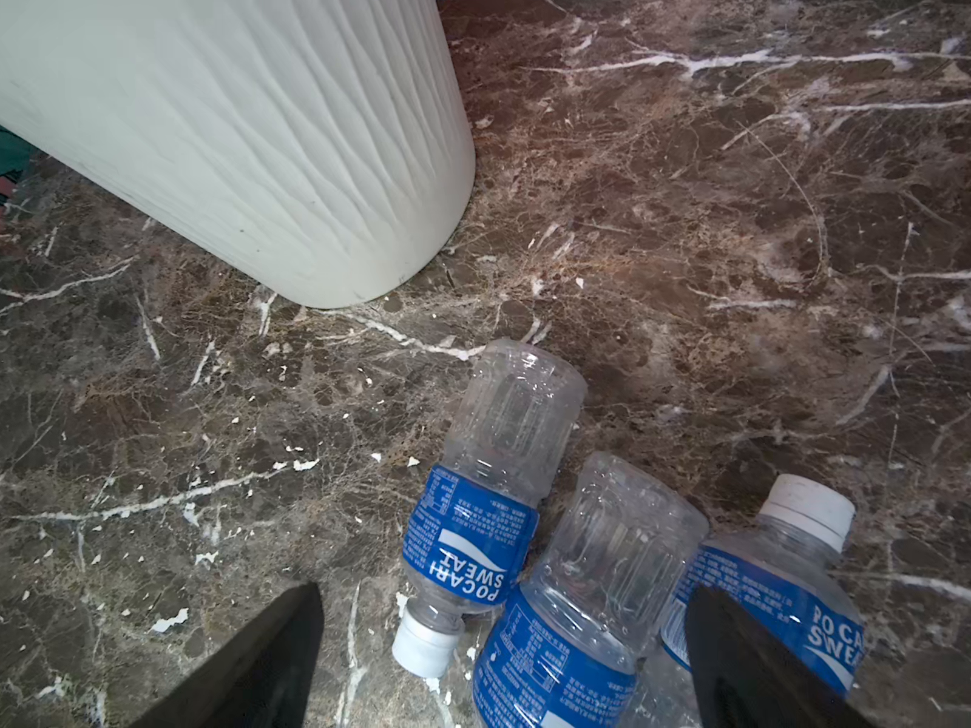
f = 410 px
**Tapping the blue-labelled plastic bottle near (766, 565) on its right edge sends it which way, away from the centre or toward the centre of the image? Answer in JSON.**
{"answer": "toward the centre"}

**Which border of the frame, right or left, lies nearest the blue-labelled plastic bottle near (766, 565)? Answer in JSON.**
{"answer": "right"}

